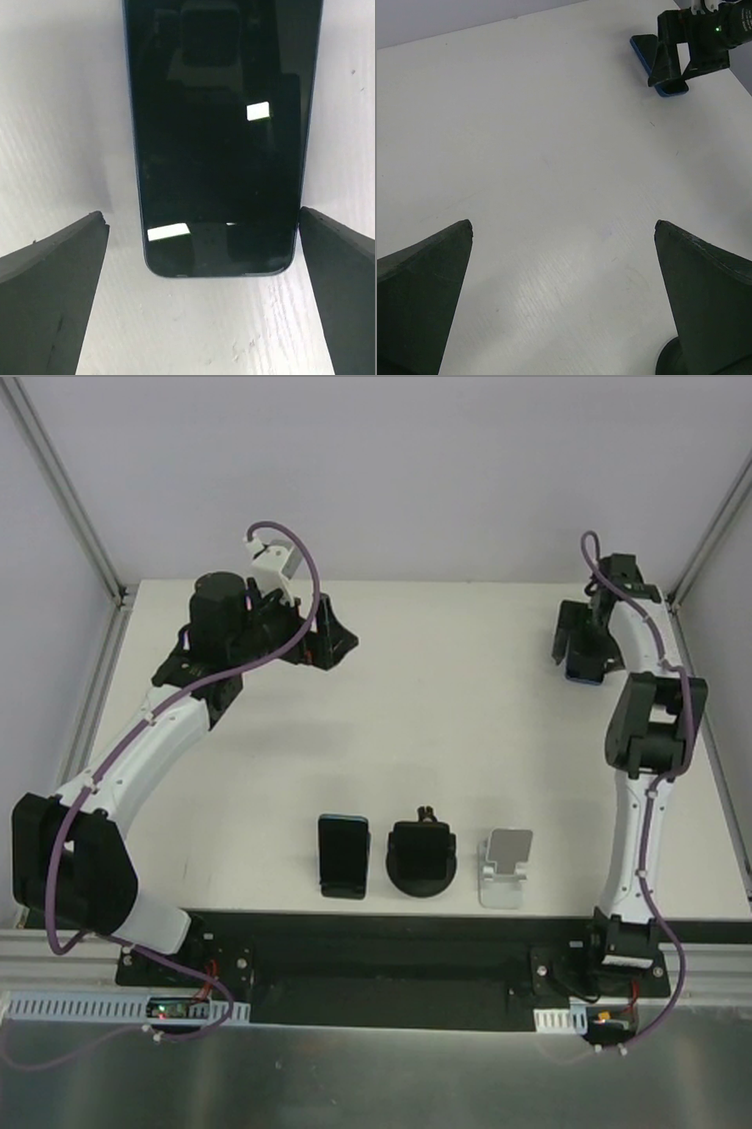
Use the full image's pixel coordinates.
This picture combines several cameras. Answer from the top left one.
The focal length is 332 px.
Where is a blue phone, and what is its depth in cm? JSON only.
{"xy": [222, 112], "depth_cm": 13.4}
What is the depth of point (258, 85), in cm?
13.0
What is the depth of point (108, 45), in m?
0.127
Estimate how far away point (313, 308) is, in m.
0.184
